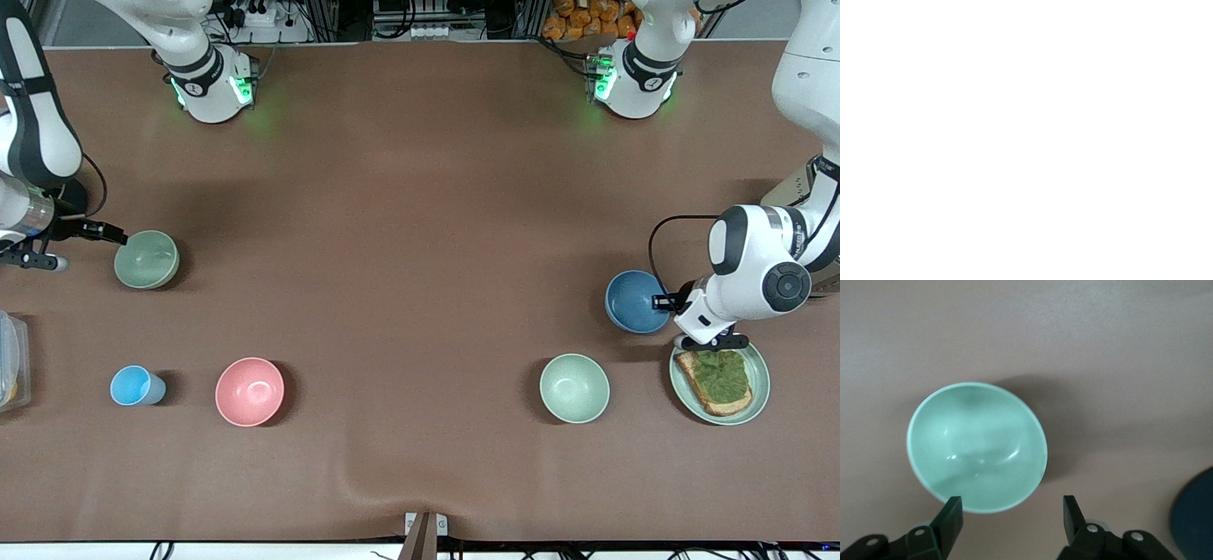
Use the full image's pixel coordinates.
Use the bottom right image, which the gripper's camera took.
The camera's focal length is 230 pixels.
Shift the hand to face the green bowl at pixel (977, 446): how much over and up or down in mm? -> Go 46 mm to the left and 18 mm up.
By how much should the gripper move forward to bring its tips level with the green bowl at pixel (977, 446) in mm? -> That'd be 102 mm.
